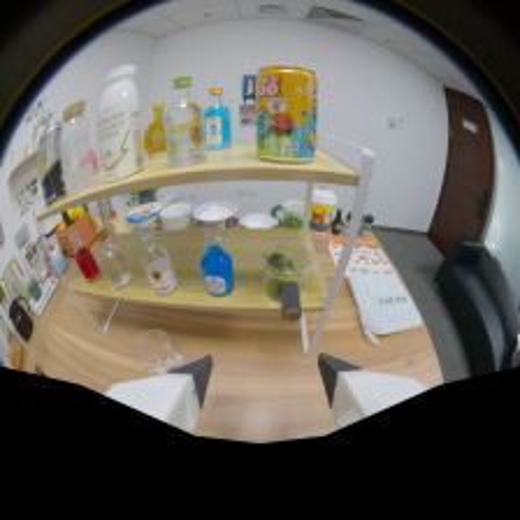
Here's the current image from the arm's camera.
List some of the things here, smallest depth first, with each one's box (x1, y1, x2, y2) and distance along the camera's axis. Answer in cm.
1. yellow tin can: [255, 65, 318, 162]; 11.6 cm
2. clear glass bottle: [165, 77, 207, 167]; 15.1 cm
3. two-tier wooden shelf rack: [37, 142, 374, 355]; 16.0 cm
4. blue liquid bottle: [204, 88, 232, 151]; 21.1 cm
5. clear glass bottle: [144, 102, 167, 160]; 22.8 cm
6. clear glass bottle: [139, 228, 176, 295]; 23.1 cm
7. blue liquid bottle: [200, 225, 234, 297]; 23.5 cm
8. clear glass bottle: [95, 225, 132, 288]; 24.3 cm
9. clear drinking glass: [135, 330, 190, 374]; 27.0 cm
10. glass pot with handle: [272, 200, 304, 230]; 63.5 cm
11. white bowl: [193, 200, 237, 223]; 65.7 cm
12. white bowl: [239, 214, 279, 230]; 70.5 cm

